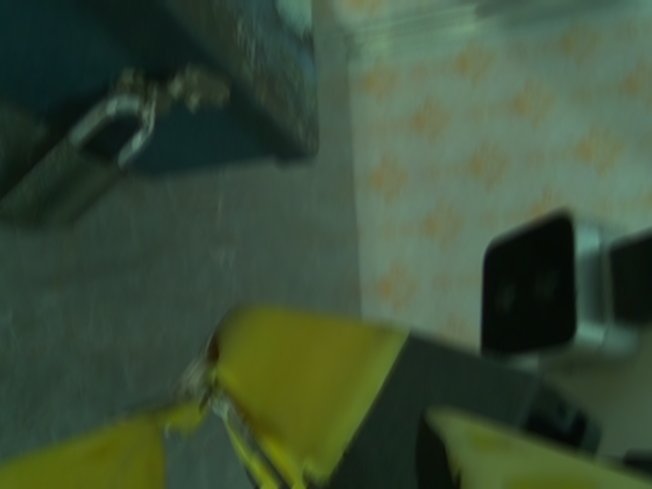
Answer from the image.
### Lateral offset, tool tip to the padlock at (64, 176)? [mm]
left: 68

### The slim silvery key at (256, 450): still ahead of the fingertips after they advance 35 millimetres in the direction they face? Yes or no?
No

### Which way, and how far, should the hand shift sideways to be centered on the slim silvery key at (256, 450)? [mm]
left: 8

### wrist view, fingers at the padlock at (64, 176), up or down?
up

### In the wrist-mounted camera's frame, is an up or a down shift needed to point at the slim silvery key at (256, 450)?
down

